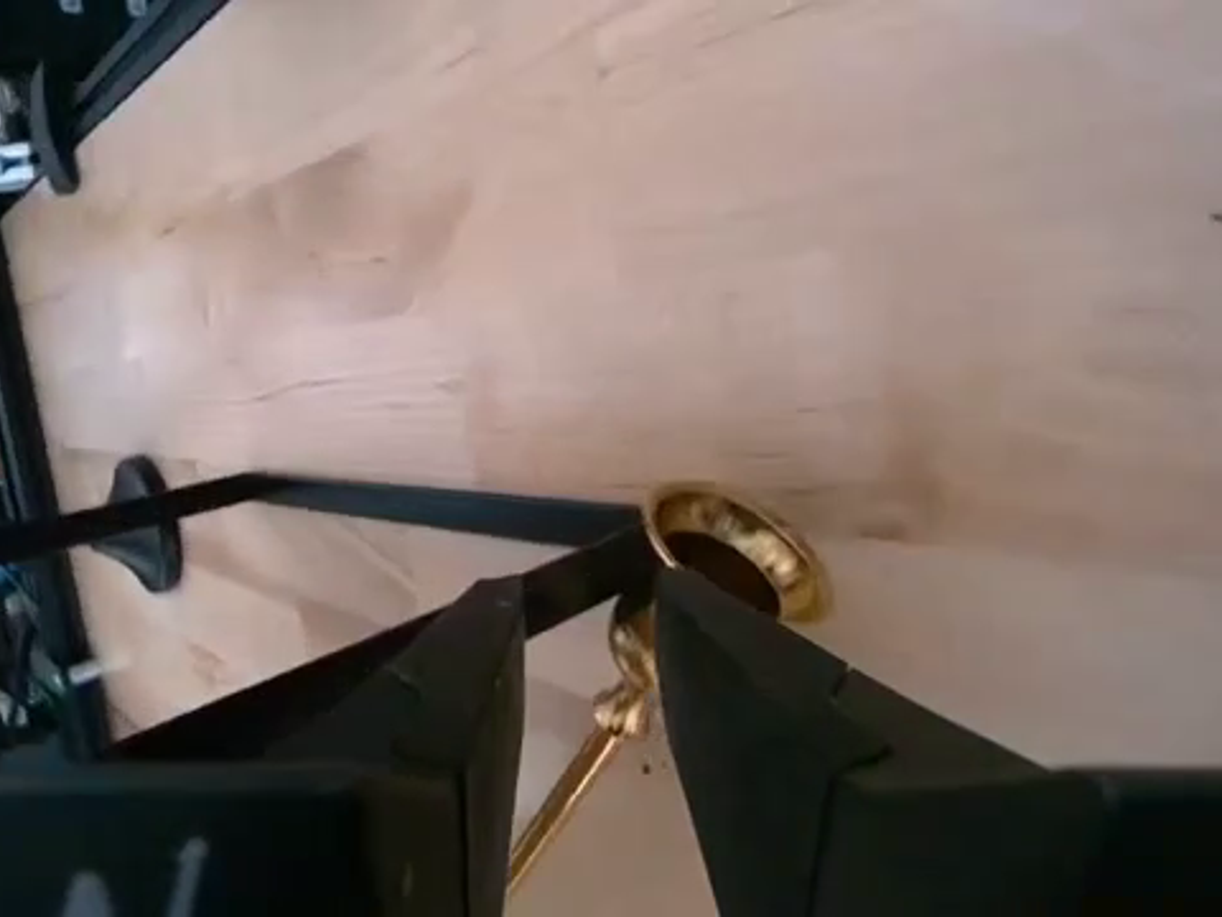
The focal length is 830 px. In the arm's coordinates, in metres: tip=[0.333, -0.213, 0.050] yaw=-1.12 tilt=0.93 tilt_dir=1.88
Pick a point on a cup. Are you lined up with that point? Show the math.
Cup: at (729, 559)
Spot straight below the gripper: (786, 545)
Offset right in the image ≈ -0.006 m
Offset up in the image ≈ -0.004 m
Image right, in the arm's axes = (cos(yaw), sin(yaw)) = (cos(-1.12), sin(-1.12)) = (0.436, -0.900)
Image up, in the arm's axes = (-sin(yaw), cos(yaw)) = (0.900, 0.436)
Move = offset right × image right + offset up × image up = -0.006 × (0.436, -0.900) + (-0.004) × (0.900, 0.436) = (-0.006, 0.004) m
New position = tip + move = (0.333, -0.213) + (-0.006, 0.004) = (0.327, -0.209) m
Length of the move = √((-0.006)² + 0.004²) = 0.007 m
Lined up (within 0.02 m)? 0.007 < 0.02, so yes
